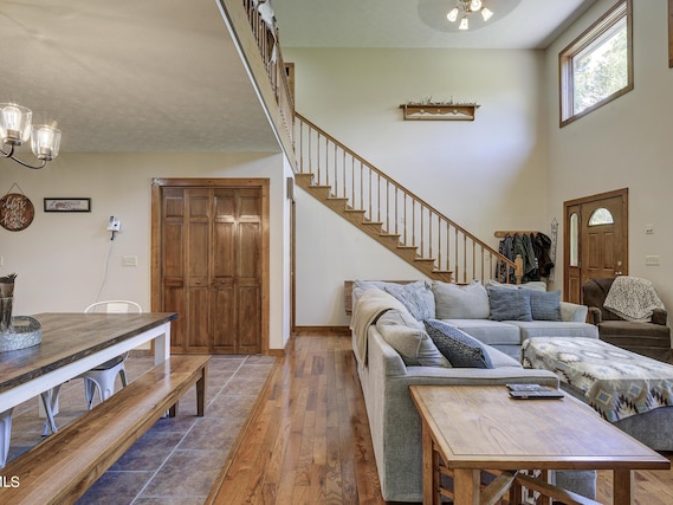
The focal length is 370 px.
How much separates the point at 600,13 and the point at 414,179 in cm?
370

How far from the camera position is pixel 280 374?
3.83 metres

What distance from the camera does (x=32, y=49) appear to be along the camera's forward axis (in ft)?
7.42

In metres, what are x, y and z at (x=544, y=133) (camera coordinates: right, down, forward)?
(3.90, -2.24, 6.96)

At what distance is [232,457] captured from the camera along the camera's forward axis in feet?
7.42

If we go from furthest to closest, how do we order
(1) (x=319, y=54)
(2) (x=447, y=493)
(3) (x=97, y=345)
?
(1) (x=319, y=54), (3) (x=97, y=345), (2) (x=447, y=493)

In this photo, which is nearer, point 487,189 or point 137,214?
point 137,214

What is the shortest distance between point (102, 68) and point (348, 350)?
386 centimetres

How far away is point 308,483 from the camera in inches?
79.2

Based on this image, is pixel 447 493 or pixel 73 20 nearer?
pixel 447 493

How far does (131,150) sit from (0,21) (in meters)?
2.51

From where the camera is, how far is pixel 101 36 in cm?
210

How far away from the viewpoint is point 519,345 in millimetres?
3955

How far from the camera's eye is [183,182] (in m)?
4.48

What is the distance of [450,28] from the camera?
20.7 ft

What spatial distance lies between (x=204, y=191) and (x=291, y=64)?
3.58 metres

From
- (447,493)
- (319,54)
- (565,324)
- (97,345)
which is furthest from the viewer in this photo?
(319,54)

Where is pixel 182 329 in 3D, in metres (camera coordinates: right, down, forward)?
(-1.88, 0.94, 4.52)

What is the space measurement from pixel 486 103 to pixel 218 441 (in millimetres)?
6977

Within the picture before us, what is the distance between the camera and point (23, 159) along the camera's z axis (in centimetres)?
454

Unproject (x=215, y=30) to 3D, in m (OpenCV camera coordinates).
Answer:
(-0.66, -1.22, 2.03)

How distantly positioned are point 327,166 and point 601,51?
4.73 metres

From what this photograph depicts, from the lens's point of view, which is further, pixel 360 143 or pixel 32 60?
pixel 360 143
